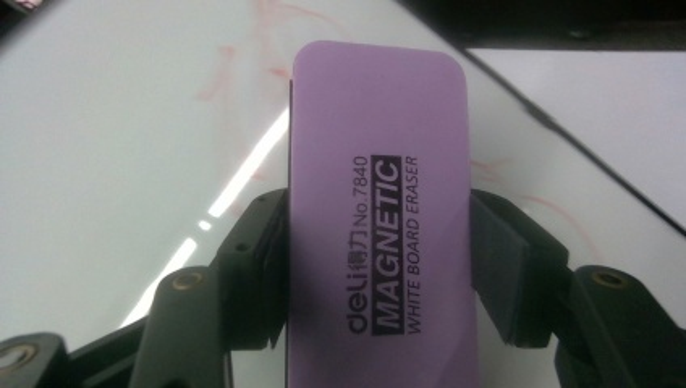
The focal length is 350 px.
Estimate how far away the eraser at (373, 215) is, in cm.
9.0
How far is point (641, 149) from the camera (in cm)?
23.6
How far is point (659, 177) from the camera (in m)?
0.223
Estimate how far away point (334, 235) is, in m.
0.087
